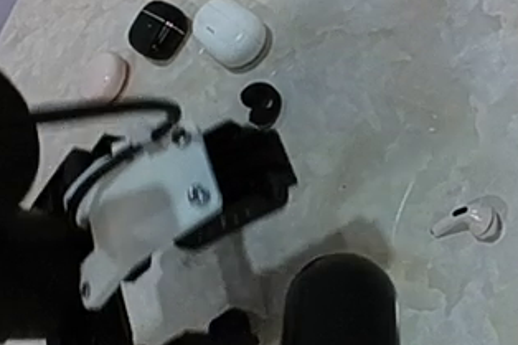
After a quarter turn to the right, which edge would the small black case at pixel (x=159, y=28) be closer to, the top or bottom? Top
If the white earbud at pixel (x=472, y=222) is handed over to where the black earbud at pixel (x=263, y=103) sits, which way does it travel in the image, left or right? Left
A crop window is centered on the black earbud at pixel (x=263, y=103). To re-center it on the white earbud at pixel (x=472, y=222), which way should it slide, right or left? Right
